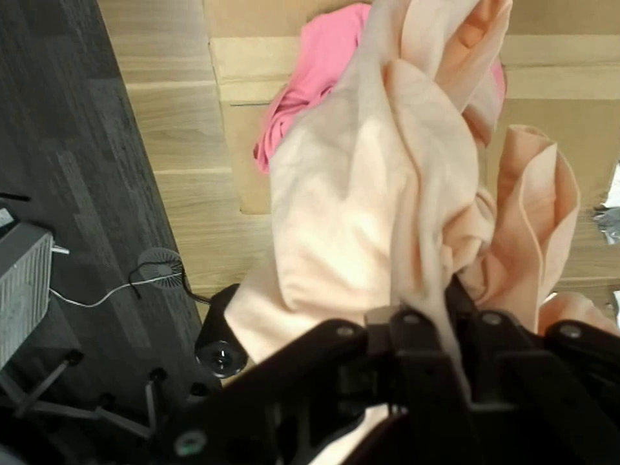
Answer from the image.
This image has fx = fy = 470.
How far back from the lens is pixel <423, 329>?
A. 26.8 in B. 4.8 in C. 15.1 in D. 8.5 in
B
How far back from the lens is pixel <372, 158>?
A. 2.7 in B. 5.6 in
B
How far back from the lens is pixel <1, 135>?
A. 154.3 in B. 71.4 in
B
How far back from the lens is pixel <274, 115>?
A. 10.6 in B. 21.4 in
B
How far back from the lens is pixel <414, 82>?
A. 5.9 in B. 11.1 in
A
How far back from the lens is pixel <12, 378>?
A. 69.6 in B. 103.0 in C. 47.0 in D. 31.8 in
B
